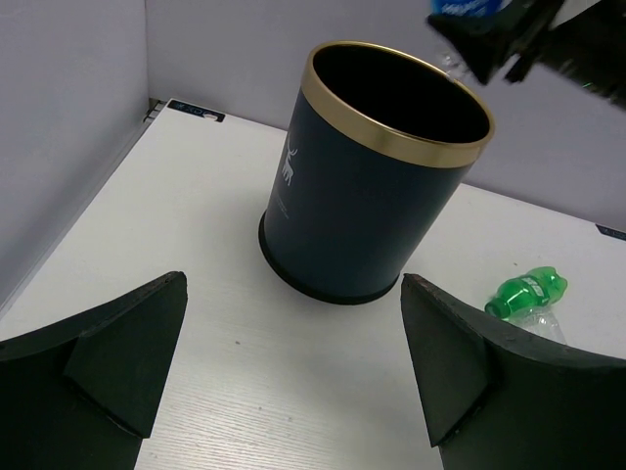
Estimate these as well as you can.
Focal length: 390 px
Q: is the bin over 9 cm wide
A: Yes
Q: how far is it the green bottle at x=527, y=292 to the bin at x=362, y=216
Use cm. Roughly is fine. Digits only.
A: 32
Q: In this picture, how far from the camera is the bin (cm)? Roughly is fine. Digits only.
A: 42
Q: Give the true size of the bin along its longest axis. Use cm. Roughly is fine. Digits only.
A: 34
